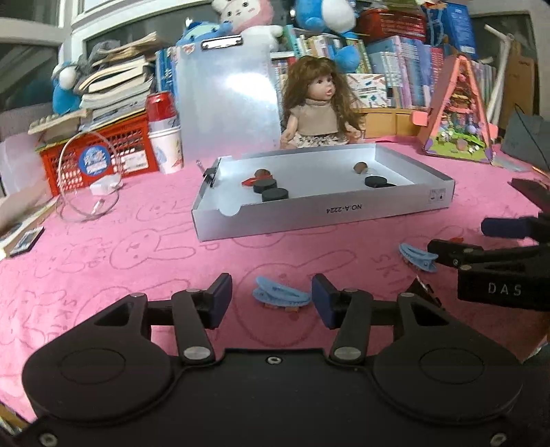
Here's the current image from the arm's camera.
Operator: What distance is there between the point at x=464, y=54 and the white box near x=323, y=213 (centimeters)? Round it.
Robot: 51
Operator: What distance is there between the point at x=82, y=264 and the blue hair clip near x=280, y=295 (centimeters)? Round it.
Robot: 23
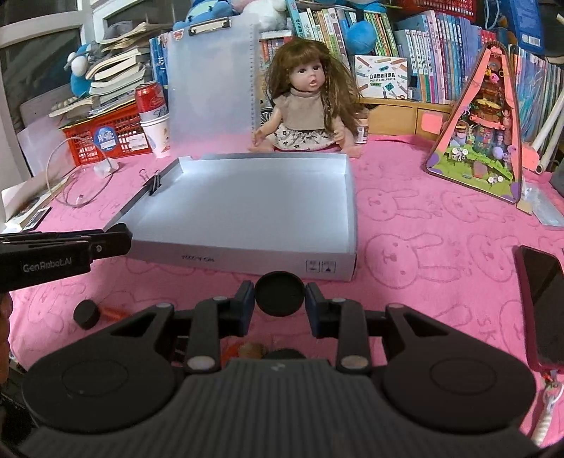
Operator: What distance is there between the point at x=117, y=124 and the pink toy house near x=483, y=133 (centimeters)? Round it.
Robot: 83
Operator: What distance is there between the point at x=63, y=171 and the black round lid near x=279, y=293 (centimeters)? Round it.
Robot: 85
